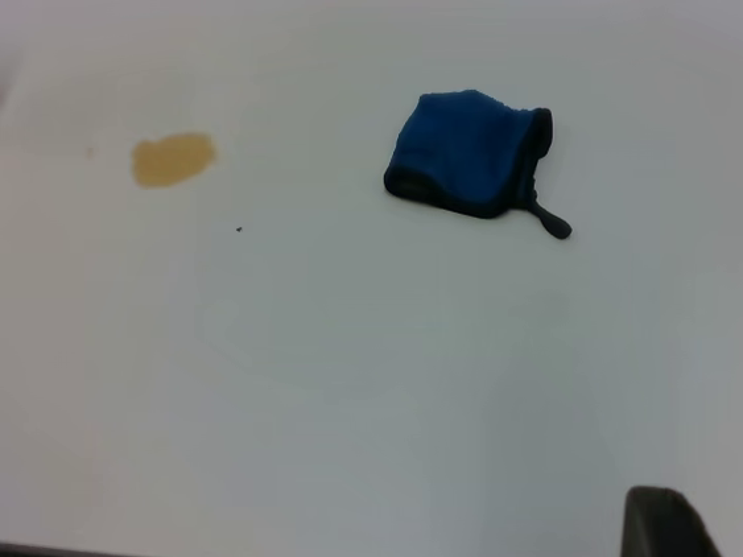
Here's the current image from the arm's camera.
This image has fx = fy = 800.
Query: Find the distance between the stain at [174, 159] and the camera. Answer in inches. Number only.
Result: 25.1
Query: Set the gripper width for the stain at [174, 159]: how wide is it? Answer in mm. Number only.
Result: 64
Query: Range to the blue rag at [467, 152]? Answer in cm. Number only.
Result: 62.5
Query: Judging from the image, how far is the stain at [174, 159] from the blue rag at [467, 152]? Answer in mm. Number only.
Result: 231
